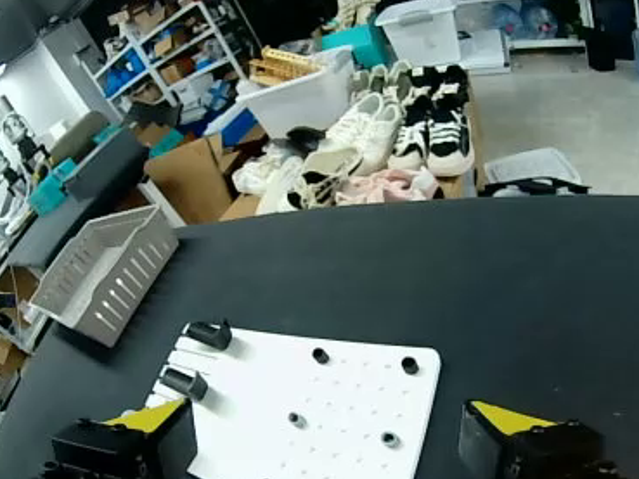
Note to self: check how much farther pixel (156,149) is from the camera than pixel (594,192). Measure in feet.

Close to 5.7 feet.

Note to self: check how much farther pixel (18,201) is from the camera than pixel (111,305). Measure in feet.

Close to 8.3 feet.

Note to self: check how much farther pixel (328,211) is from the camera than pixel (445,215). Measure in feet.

Close to 0.3 feet.

